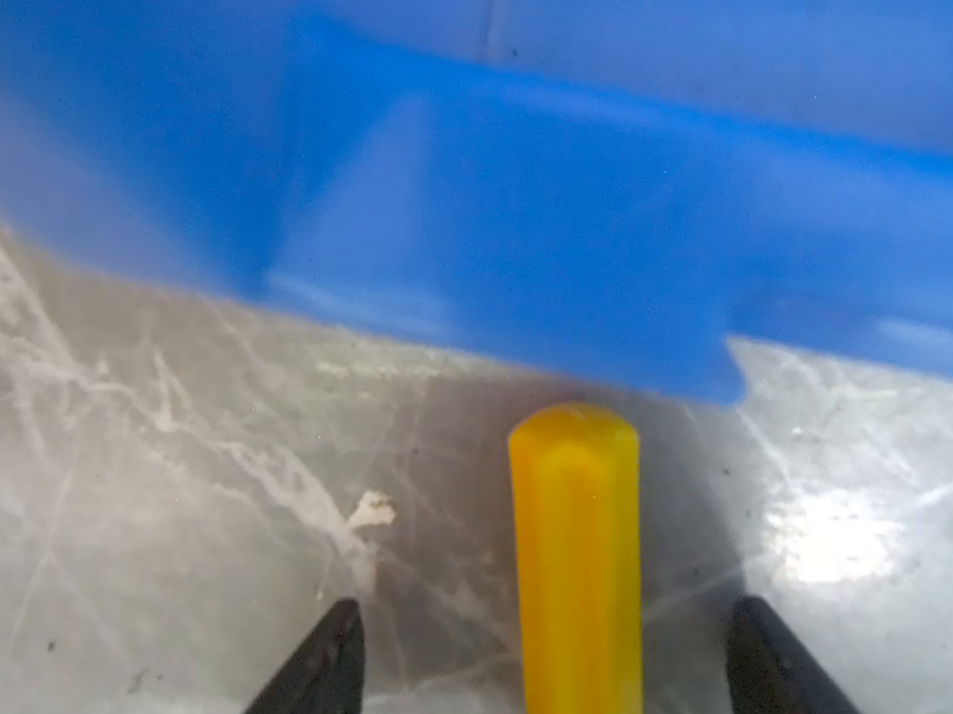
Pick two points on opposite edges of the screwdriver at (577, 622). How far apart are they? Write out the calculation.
True span ~ 1.7 cm
Edge pixels: (522, 623), (640, 621)
Span in the image = sqrt((640 - 522)**2 + (623 - 621)**2) = 118 px
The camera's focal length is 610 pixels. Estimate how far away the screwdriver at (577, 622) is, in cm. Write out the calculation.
Distance = focal length * true span / span in the image = 610 * 1.7 / 118 = 8.8 cm
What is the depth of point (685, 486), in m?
0.097
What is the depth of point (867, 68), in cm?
8.2
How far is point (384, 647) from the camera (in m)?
0.104
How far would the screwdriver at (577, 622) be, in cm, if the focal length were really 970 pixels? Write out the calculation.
Distance = focal length * true span / span in the image = 970 * 1.7 / 118 = 14.0 cm
